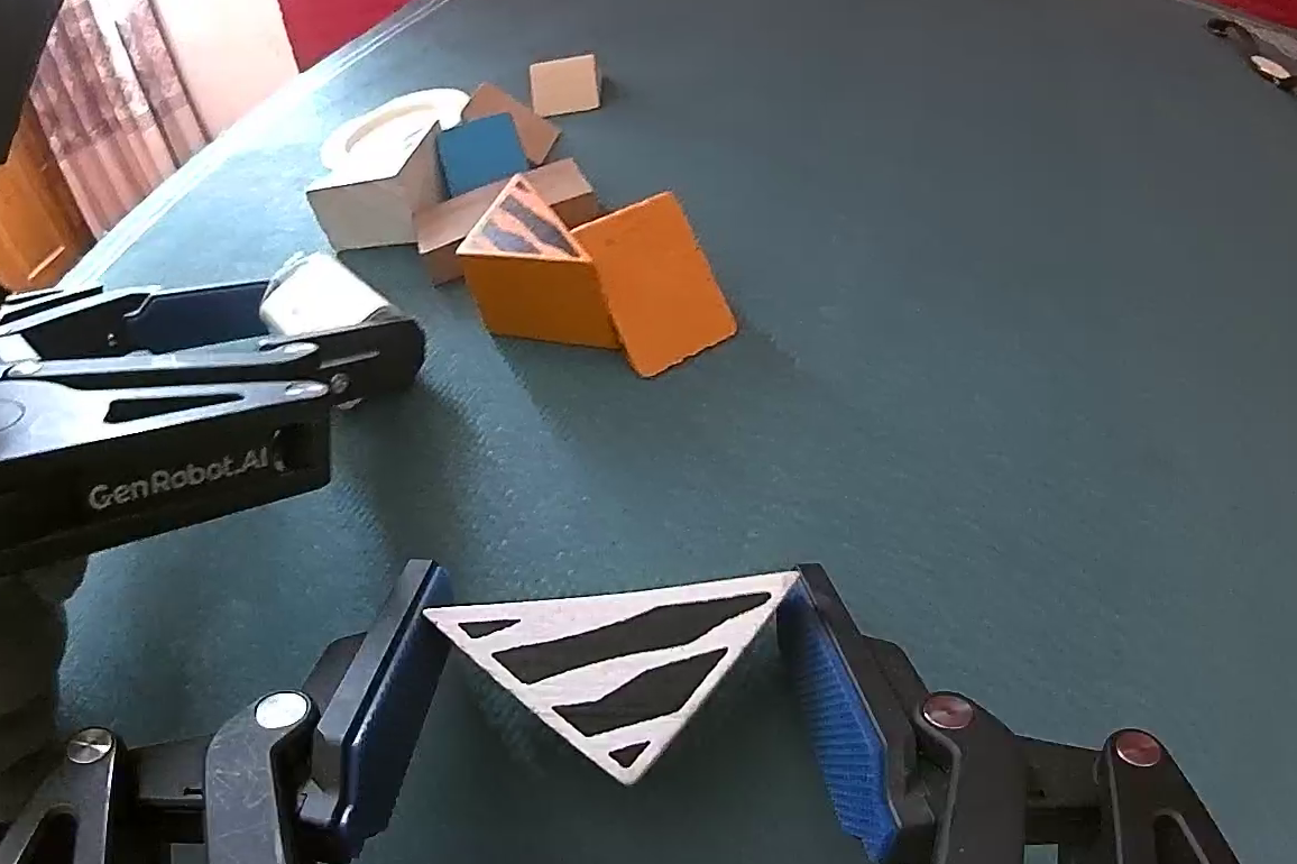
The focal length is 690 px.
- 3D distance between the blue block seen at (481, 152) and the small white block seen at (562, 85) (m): 0.074
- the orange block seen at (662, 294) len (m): 0.042
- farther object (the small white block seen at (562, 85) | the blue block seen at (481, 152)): small white block
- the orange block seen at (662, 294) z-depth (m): 0.177
